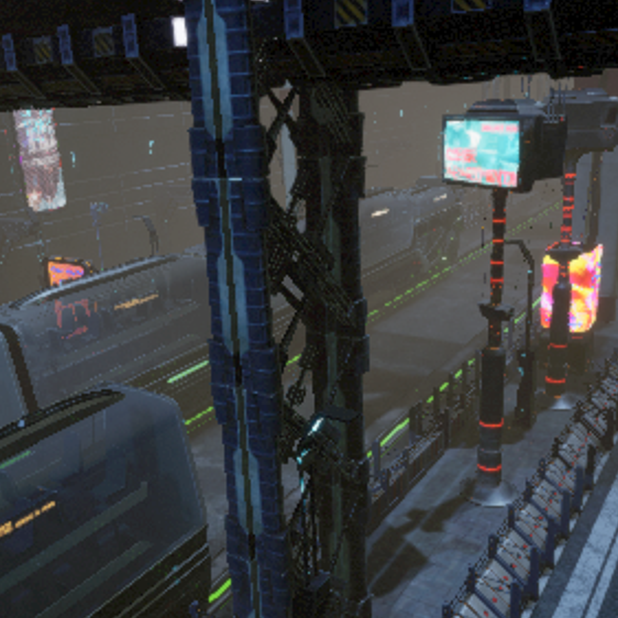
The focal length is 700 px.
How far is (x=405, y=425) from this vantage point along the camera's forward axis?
2397 cm

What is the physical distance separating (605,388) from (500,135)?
36.6ft

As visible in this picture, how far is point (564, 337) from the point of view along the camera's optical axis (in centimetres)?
2243

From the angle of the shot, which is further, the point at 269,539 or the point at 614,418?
the point at 614,418

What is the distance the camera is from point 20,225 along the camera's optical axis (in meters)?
33.0

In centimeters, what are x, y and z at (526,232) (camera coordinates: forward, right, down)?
(5416, 1620, -574)

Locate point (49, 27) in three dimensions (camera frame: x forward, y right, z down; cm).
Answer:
(1070, -403, -433)

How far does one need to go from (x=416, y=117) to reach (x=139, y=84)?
6937 cm

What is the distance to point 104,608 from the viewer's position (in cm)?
1154

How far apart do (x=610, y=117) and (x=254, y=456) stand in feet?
50.6

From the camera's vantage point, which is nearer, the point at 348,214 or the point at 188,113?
the point at 348,214

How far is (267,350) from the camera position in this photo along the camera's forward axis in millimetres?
9699

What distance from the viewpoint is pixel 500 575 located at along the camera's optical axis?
14.3m

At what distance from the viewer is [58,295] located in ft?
63.5

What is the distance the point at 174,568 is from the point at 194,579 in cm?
73

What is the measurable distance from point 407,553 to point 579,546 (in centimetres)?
383

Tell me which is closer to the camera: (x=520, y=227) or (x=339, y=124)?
(x=339, y=124)

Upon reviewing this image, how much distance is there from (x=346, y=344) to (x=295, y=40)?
5404 mm

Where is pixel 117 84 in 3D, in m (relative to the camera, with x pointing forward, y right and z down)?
(10.30, -2.85, -3.30)

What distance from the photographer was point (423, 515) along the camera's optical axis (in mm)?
17392

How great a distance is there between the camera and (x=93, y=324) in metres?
20.2

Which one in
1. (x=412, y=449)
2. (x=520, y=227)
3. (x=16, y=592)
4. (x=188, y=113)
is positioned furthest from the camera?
(x=520, y=227)

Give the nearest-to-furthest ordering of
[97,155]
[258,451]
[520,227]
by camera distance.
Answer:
[258,451], [97,155], [520,227]
